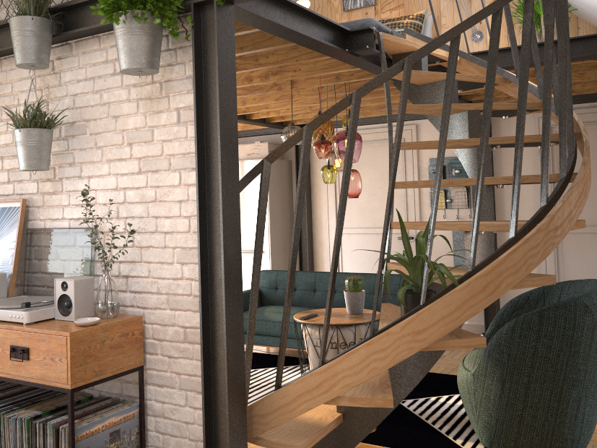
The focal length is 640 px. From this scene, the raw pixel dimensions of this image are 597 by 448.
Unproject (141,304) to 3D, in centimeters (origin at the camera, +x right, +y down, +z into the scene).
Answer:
(-75, 38, 306)

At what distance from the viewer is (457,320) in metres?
2.66

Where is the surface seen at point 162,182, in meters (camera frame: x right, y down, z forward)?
(-0.64, -0.19, 2.96)

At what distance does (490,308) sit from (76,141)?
4975 mm

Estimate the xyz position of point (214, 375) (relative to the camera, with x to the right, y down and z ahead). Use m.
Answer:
(-0.37, 0.65, 2.81)

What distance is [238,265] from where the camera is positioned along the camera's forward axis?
2777mm

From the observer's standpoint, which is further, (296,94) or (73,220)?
(296,94)

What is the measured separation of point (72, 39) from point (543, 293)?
323 centimetres

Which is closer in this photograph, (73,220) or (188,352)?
(188,352)

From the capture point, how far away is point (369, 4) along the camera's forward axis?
24.3 ft

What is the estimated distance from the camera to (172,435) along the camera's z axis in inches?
118

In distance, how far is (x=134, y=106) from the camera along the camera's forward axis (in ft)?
9.95

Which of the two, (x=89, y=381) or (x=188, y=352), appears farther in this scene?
(x=188, y=352)

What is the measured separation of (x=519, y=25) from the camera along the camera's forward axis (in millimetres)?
6599

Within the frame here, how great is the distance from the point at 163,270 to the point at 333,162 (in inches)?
96.4

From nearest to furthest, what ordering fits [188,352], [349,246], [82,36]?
[188,352] < [82,36] < [349,246]

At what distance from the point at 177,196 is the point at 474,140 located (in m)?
1.72

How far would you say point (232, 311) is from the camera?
2.74 metres

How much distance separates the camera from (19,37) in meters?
3.04

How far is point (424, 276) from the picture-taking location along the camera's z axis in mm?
2740

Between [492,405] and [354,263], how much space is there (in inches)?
160

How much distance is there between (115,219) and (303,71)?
6.70ft

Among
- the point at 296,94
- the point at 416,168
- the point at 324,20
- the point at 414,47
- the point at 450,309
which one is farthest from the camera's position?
the point at 416,168
